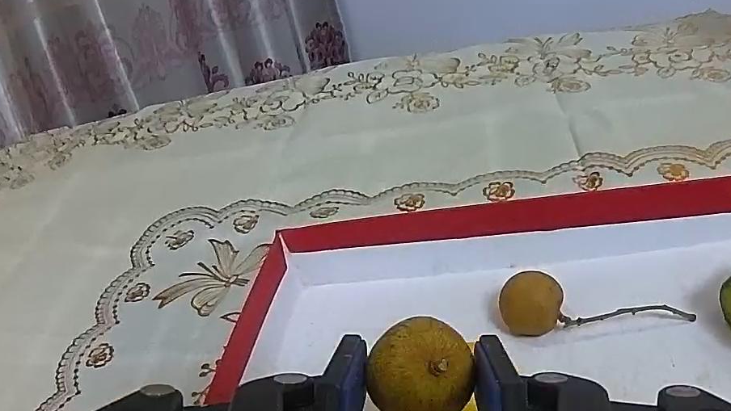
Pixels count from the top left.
### From this photo, how wide is the brown round fruit at x=530, y=304? Measure in metres. Round it.
0.03

### If you stretched a string from the brown round fruit at x=530, y=304 straight to the cream patterned cloth at x=81, y=267, how long would it be? Measure in metres. Round it.
0.30

### Could you check which is nearer to the camera, the brown round fruit at x=530, y=304 or the cream patterned cloth at x=81, y=267?
brown round fruit

